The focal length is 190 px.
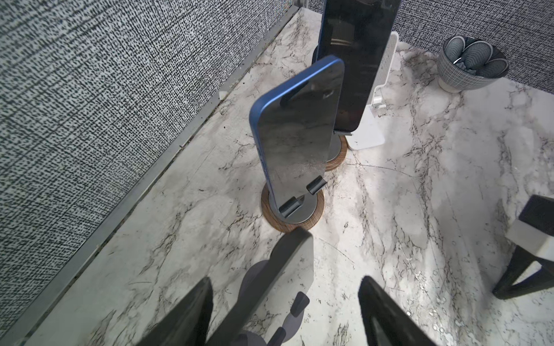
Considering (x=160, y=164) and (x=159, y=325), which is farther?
(x=160, y=164)

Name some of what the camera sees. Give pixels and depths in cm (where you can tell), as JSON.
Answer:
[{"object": "blue phone", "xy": [296, 135], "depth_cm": 13.8}, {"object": "grey phone stand", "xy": [298, 304]}, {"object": "dark phone", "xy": [287, 263]}]

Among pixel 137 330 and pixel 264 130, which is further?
pixel 137 330

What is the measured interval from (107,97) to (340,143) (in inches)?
12.91

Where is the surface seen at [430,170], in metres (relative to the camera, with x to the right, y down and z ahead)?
(0.242, -0.012, 0.322)

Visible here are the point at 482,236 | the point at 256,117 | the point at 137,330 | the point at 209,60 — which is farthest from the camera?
the point at 209,60

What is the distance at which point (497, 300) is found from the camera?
0.25 metres

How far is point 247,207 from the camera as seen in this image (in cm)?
28.4

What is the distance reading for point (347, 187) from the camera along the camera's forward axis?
0.30 m

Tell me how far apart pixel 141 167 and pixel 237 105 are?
0.616ft

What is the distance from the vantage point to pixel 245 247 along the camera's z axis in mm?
263

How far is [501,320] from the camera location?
24.0 centimetres

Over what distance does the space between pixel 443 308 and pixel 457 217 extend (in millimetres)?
125

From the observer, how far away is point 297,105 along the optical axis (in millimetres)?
118

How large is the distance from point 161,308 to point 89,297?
0.09 metres

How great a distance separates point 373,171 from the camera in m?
0.32

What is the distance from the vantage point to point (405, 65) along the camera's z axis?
1.393ft

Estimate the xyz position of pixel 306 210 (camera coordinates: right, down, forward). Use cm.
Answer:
(3.1, 4.4, 27.6)
